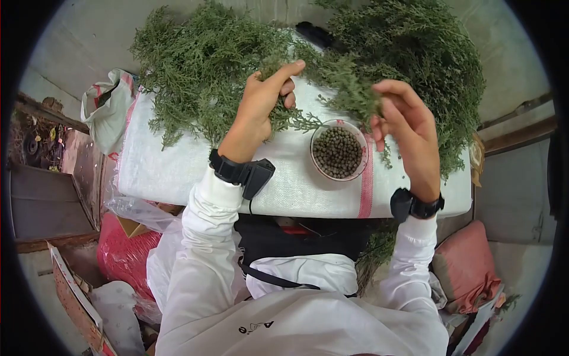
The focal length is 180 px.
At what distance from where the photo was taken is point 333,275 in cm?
42.8

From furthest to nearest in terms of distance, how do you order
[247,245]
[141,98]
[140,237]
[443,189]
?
[140,237], [247,245], [443,189], [141,98]

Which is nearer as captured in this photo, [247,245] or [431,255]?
[431,255]

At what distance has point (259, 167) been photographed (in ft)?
0.874

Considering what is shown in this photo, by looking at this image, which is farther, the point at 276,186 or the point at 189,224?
the point at 276,186

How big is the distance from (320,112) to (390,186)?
0.762 ft

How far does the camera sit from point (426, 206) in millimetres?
213

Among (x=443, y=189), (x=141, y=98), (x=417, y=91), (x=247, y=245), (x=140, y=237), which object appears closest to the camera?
(x=417, y=91)

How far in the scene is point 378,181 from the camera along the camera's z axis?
0.364 m

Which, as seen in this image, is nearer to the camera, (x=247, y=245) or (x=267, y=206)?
(x=267, y=206)

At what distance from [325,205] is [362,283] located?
103.3 cm

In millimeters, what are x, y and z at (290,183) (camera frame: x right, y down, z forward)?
(13, 18, 351)

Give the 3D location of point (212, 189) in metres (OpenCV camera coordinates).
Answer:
(-0.111, 0.024, 0.269)

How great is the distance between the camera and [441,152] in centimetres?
33.5

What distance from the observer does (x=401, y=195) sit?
0.227 m

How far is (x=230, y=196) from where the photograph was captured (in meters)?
0.280

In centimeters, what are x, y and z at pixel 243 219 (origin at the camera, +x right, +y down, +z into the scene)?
(-13.6, 14.9, 58.5)

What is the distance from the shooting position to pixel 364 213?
35.8 cm

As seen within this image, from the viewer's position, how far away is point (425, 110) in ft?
0.535

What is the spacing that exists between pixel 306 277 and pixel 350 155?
1.067 feet

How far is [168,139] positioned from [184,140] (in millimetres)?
44

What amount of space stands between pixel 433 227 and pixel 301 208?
0.871 ft

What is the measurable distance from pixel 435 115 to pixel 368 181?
0.736 feet
